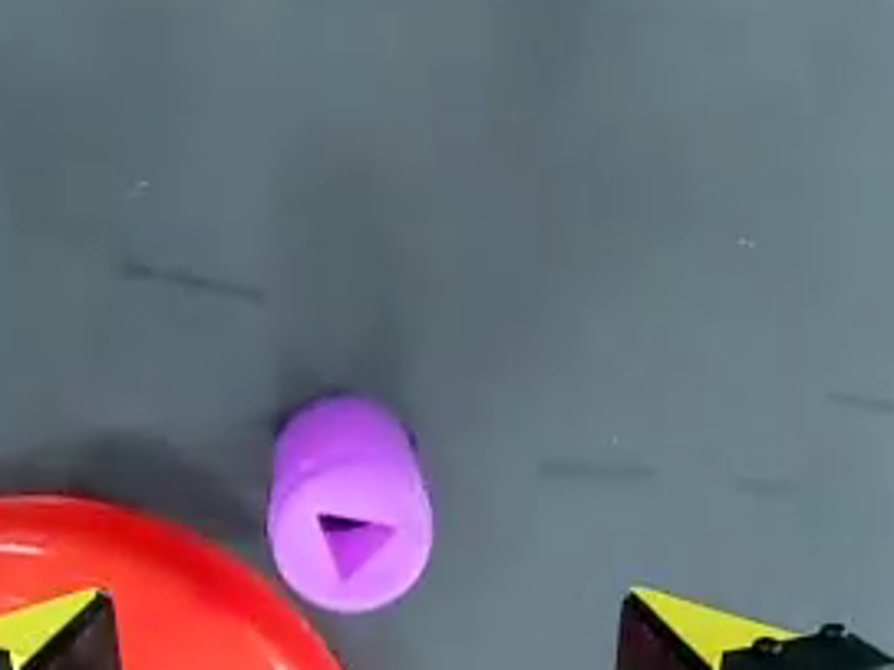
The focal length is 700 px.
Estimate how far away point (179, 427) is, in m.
0.173
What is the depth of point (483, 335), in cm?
17.7
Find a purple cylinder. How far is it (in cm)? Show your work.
Position in the image: (354, 503)
Endpoints: (268, 504), (430, 504)
Apparent size = 430 - 268 = 162 px
True size ~ 3.0 cm
Depth = focal length * true size / apparent size = 700 * 3.0 / 162 = 13.0 cm
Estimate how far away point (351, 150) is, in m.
0.169
